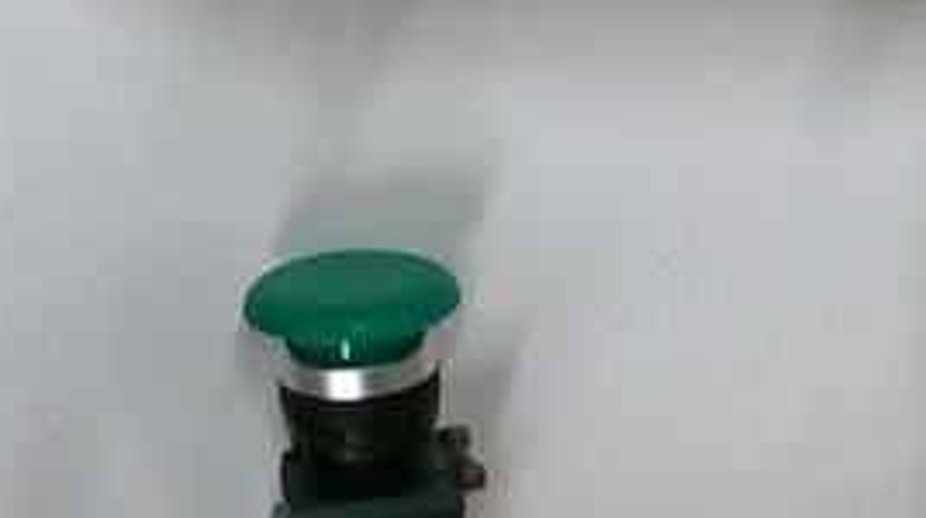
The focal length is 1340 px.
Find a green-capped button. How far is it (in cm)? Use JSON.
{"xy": [354, 309], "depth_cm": 22.8}
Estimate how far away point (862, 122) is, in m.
0.273
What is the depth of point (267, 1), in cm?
24.0
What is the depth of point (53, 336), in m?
0.246
